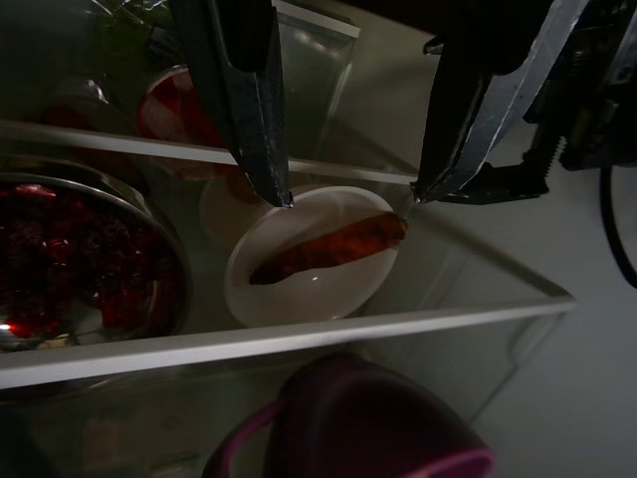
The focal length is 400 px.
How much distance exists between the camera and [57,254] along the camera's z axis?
260mm

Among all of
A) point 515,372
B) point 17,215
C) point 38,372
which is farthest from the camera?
point 515,372

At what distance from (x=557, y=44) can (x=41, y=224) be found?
0.28 meters

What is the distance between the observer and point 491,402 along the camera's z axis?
34.2 cm

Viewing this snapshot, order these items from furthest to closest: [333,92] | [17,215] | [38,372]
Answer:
[333,92] → [17,215] → [38,372]

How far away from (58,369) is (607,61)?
22.5 cm

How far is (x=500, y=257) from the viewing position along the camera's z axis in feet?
1.12

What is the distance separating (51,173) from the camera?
22.2cm

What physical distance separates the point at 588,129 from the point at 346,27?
38.8 centimetres

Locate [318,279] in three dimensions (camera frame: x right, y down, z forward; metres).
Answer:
(0.001, 0.031, 0.375)

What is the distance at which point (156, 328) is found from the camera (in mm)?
314

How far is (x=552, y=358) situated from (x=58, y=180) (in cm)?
35.8

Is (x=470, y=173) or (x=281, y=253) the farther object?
(x=281, y=253)

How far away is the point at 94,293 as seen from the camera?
0.29 m

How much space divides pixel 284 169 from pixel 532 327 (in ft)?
0.97

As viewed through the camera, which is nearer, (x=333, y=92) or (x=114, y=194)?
(x=114, y=194)

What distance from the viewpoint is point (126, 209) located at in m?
0.25

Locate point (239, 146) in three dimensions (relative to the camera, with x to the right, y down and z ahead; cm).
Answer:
(-1.6, -2.1, 8.2)

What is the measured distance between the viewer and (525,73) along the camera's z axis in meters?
0.07

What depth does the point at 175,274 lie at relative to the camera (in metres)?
0.29

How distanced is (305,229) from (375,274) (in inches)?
3.28

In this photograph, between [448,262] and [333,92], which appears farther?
[333,92]

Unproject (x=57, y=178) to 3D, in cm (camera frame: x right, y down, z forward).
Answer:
(-14.8, -3.8, 22.1)
